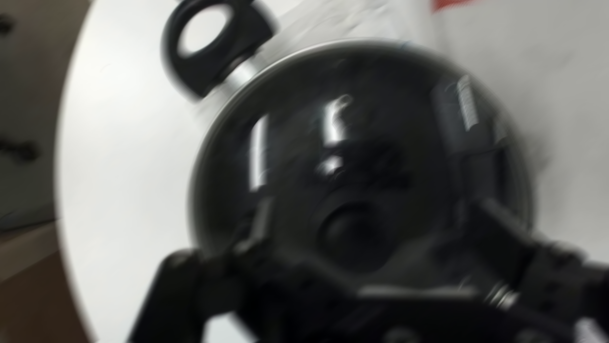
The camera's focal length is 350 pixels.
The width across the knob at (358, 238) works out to 0.041 meters.
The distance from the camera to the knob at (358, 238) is 0.208 meters.
